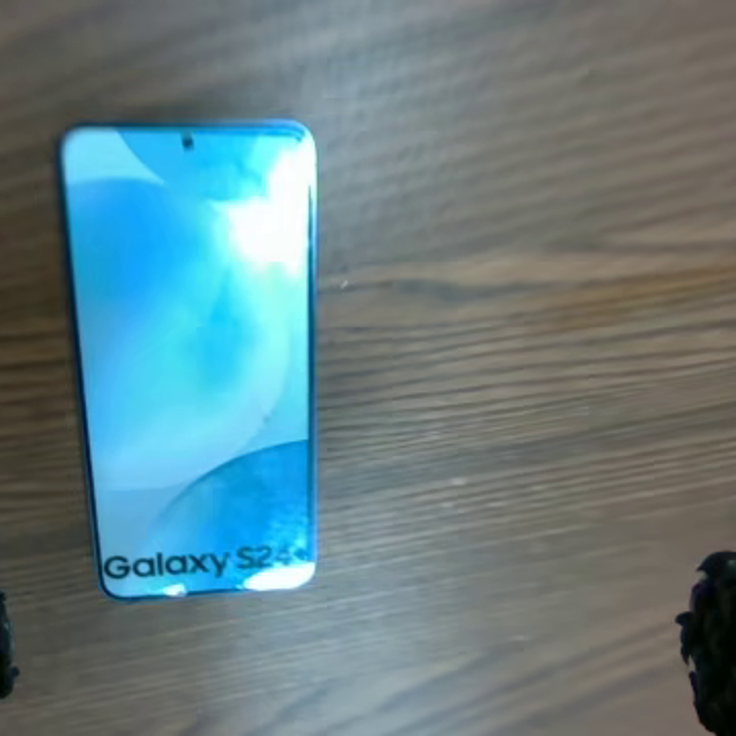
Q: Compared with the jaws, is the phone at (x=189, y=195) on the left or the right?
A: Left, I think.
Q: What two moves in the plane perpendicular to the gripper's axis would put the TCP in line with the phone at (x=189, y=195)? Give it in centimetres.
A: Move 4.1cm left and 3.2cm up.
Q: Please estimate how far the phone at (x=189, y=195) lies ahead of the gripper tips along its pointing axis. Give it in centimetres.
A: Close to 12.8cm.
